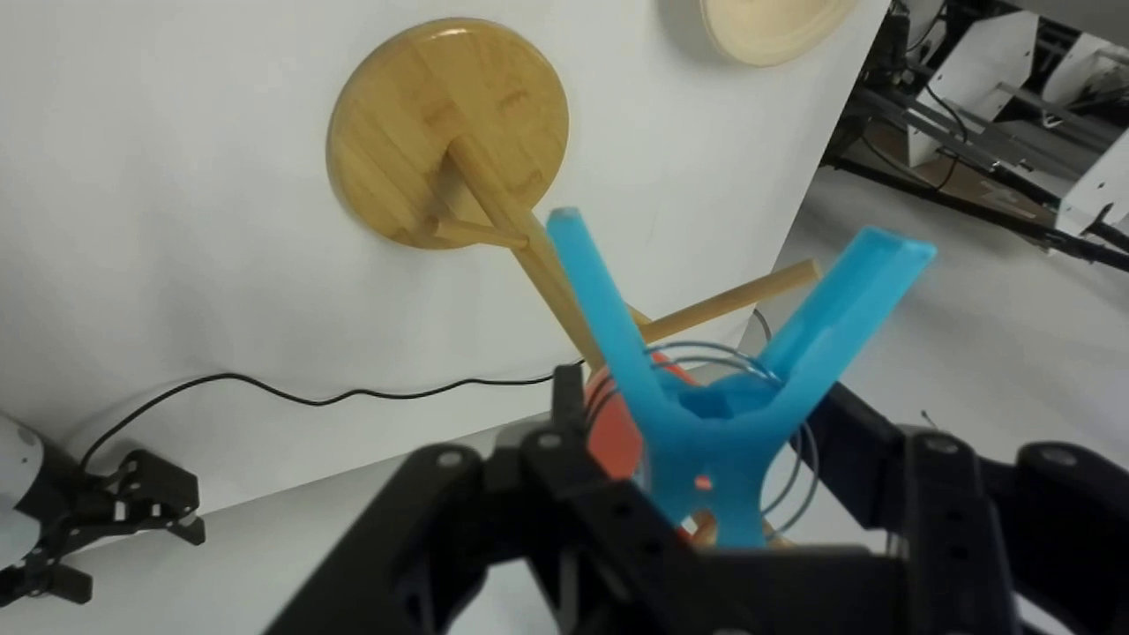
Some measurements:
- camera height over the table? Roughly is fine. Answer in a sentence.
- It's 15 inches up.
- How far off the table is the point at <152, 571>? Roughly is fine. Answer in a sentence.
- Its height is 1 inch.
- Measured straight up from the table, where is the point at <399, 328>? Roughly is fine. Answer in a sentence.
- It's 0 inches up.
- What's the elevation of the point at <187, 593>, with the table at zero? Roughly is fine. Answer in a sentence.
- It's 2 inches up.
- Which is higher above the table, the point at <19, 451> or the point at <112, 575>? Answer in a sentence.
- The point at <19, 451> is higher.
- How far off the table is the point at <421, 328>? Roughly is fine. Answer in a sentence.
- Its height is 0 inches.
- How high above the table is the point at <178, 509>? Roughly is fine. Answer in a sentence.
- Its height is 2 inches.
